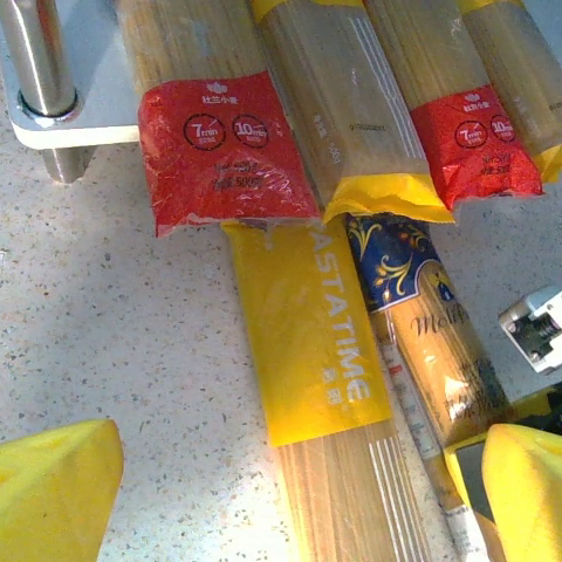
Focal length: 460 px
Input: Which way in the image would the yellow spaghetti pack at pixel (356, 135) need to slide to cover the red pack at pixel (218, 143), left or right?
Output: left
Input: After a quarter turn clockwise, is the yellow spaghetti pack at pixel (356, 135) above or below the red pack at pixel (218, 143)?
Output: below
